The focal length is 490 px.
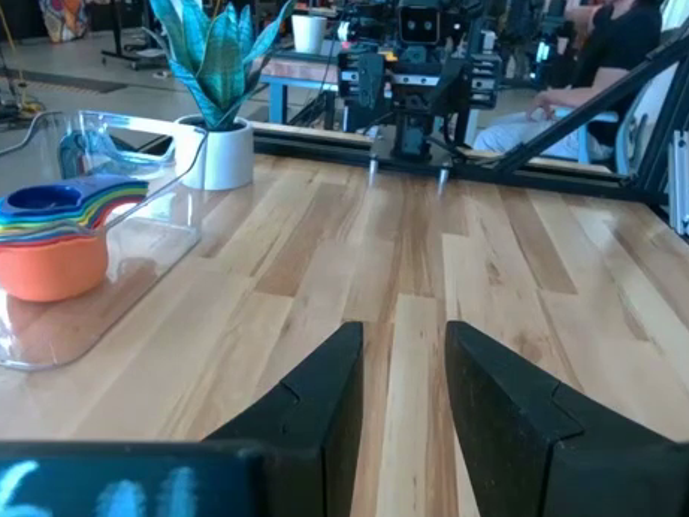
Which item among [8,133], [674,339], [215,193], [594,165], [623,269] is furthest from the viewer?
[8,133]

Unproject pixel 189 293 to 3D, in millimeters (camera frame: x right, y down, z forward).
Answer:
(-132, 30, 417)

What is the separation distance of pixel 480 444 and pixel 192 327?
326mm

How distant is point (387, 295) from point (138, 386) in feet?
0.708

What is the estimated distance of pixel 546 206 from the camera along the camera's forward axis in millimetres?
669

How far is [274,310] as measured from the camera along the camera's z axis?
0.404 metres

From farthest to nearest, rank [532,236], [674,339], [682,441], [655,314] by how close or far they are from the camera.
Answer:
[532,236] → [655,314] → [674,339] → [682,441]

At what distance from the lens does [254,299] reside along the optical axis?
41.5 cm

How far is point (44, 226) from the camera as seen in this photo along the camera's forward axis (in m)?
0.355

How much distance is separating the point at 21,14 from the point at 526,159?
5.225 metres

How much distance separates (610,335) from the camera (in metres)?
0.407

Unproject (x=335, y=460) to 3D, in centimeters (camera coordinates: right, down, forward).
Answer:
(-0.1, 2.7, 6.5)

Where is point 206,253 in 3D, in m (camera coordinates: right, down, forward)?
(-0.134, -0.005, 0.479)

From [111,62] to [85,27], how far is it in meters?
0.461

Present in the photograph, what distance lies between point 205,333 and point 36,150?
29.1 centimetres

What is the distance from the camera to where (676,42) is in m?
0.620

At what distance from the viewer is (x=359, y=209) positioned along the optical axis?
60.5 cm

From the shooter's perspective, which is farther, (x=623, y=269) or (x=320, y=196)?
(x=320, y=196)

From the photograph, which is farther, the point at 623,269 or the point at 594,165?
the point at 594,165

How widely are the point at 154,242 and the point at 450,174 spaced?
0.450 metres

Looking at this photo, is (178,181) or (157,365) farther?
(178,181)

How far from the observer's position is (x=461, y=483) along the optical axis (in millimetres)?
270

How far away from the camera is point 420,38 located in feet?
1.760
